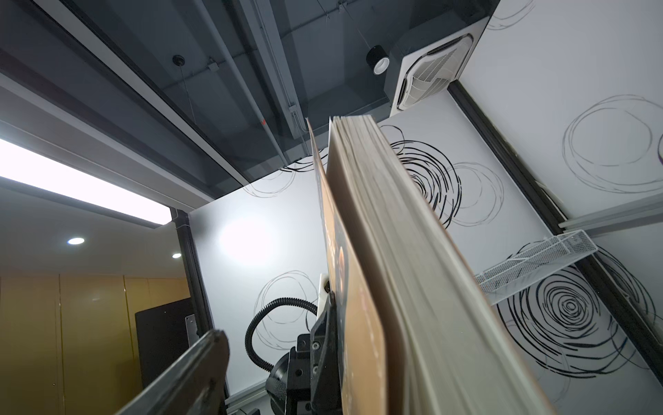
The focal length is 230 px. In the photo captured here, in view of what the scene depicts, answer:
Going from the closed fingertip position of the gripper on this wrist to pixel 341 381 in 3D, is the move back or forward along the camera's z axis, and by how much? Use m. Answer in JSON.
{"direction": "forward", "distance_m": 0.076}

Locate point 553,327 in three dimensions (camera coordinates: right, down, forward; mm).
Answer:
(594, 292, 597)

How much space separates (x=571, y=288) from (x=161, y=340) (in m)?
1.175

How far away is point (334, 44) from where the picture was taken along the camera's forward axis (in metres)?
2.683

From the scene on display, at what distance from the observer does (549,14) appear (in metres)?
0.495

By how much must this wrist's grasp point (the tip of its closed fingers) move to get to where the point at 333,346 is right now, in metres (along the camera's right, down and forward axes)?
(0.008, 0.053, 0.089)

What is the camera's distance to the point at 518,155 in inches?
27.48

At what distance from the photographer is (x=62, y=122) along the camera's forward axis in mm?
1794

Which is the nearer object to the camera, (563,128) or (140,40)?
(563,128)

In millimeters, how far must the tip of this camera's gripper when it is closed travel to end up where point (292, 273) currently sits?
630

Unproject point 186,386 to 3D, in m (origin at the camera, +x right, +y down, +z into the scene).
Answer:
(-0.041, 0.050, 0.069)

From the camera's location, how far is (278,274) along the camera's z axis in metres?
0.706

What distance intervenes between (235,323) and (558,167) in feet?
3.187

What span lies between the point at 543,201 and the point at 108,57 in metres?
2.310

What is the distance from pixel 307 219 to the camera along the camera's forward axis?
0.743 meters

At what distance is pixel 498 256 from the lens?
2.154ft

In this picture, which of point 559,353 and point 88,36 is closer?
point 559,353

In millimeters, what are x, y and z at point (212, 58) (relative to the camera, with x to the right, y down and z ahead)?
(-1131, -1399, 2353)

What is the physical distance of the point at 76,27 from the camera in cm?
129.0

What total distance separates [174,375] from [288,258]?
659 mm

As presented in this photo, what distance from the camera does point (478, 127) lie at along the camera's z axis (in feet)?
2.482

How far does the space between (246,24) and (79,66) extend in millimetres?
1429

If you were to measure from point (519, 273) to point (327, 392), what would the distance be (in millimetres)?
618

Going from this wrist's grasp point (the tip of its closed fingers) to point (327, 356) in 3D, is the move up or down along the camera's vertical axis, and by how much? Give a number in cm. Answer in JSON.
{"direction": "down", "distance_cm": 6.0}

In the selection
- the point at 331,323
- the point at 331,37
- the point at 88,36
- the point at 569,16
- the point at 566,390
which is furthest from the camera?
the point at 331,37

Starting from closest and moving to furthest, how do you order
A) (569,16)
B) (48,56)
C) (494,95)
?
1. (569,16)
2. (494,95)
3. (48,56)

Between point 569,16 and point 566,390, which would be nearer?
point 569,16
